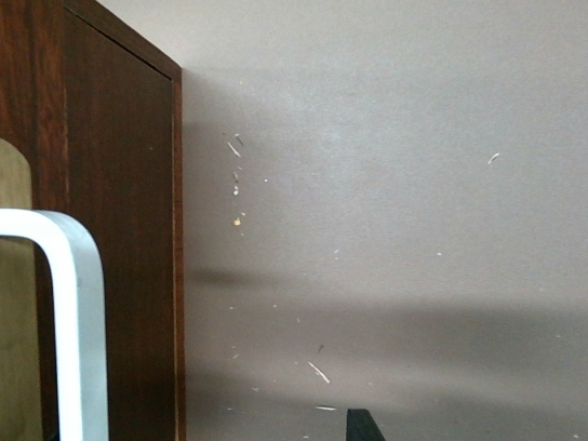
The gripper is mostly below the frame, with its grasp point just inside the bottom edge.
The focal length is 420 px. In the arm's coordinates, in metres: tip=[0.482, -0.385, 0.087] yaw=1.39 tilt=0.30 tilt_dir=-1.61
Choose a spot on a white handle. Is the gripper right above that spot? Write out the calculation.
White handle: at (68, 245)
Spot straight below the gripper: (280, 346)
Offset right in the picture ≈ -0.016 m
Offset up in the picture ≈ 0.075 m
Picture right, in the arm's axes = (cos(yaw), sin(yaw)) = (cos(1.39), sin(1.39)) = (0.180, 0.984)
Picture up, in the arm's axes = (-sin(yaw), cos(yaw)) = (-0.984, 0.180)
Move = offset right × picture right + offset up × picture up = -0.016 × (0.180, 0.984) + 0.075 × (-0.984, 0.180) = (-0.077, -0.002) m
Goal = tip + move = (0.482, -0.385) + (-0.077, -0.002) = (0.405, -0.387) m
Distance to move = √((-0.077)² + (-0.002)²) = 0.077 m
Lined up (within 0.02 m)? 0.077 ≥ 0.02, so no
